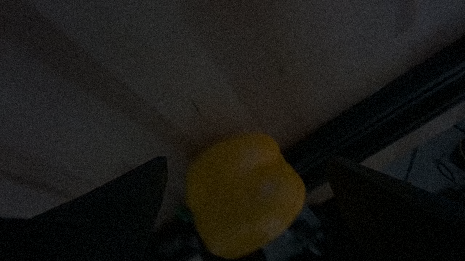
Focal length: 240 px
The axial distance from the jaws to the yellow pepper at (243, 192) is 0.029 meters.
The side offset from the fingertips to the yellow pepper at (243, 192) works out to 0.004 meters to the left.
